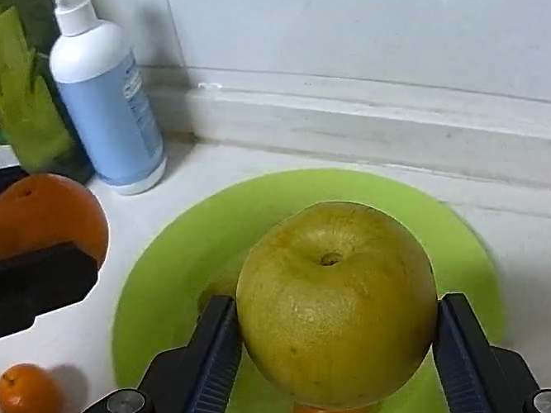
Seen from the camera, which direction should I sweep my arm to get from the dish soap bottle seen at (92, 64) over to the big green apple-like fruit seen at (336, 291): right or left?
right
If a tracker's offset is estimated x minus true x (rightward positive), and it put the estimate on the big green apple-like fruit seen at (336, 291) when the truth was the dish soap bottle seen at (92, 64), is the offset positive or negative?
positive
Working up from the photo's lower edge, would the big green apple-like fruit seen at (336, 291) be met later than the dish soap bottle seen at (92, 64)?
no
